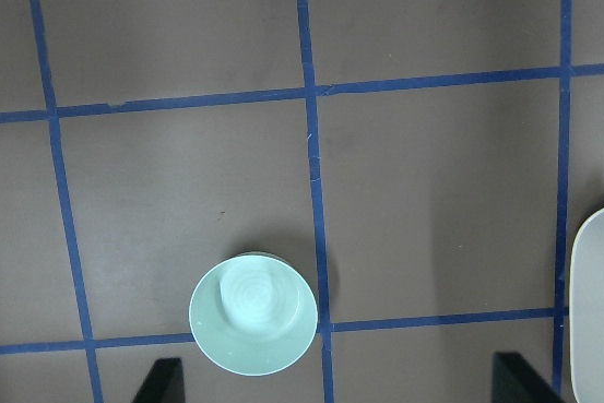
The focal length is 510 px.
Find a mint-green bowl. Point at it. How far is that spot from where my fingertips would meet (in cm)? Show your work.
Where the fingertips would meet: at (334, 367), depth ≈ 16.0 cm
Mint-green bowl: at (252, 311), depth ≈ 50.9 cm
Forward = object depth - fingertip depth = 50.9 - 16.0 = 34.9 cm
Right of the fingertips ≈ -5.6 cm
Down from the fingertips ≈ 6.9 cm
Straight-line distance = sqrt(forward^2 + right^2 + down^2) = sqrt(34.9^2 + (-5.6)^2 + 6.9^2) = 36.0 cm
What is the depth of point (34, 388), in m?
0.523
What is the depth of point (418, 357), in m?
0.521
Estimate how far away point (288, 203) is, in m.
0.490
